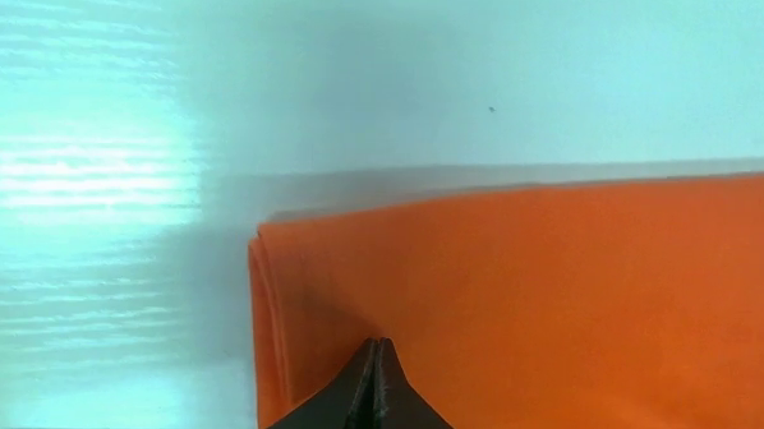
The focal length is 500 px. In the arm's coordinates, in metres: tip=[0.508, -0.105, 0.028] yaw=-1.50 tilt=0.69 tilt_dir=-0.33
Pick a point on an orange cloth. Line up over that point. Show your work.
Orange cloth: at (635, 310)
Spot straight below the gripper: (366, 334)
Error right in the picture ≈ 0.093 m
Error up in the picture ≈ 0.003 m
Picture right, in the arm's axes = (cos(yaw), sin(yaw)) = (cos(-1.50), sin(-1.50)) = (0.071, -0.997)
Picture up, in the arm's axes = (-sin(yaw), cos(yaw)) = (0.997, 0.071)
Move = error right × picture right + error up × picture up = 0.093 × (0.071, -0.997) + 0.003 × (0.997, 0.071) = (0.010, -0.093) m
New position = tip + move = (0.508, -0.105) + (0.010, -0.093) = (0.518, -0.198) m
Distance to move = √(0.010² + (-0.093)²) = 0.094 m
Lined up to begin with (within 0.02 m)? 0.094 ≥ 0.02, so no
